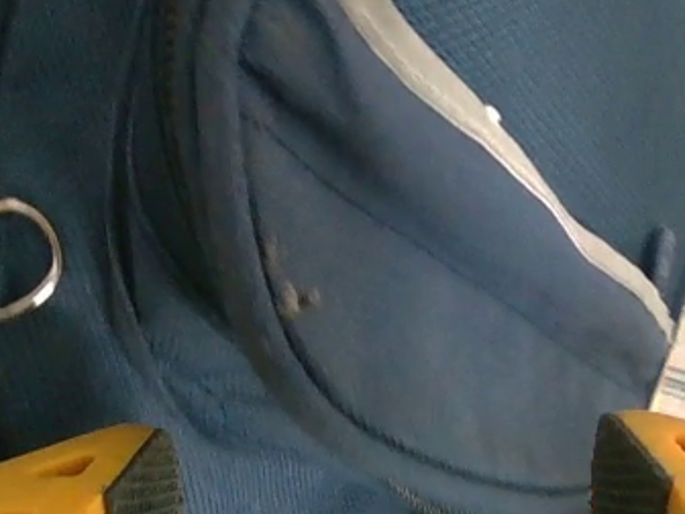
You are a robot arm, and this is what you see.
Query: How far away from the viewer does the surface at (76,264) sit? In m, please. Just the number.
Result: 0.10
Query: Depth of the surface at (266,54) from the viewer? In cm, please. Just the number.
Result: 9
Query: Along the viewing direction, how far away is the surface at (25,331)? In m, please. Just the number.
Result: 0.10
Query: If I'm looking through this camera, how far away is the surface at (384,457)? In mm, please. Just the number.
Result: 111
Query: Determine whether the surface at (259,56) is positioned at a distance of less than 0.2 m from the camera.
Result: yes
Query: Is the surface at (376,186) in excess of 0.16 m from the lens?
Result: no
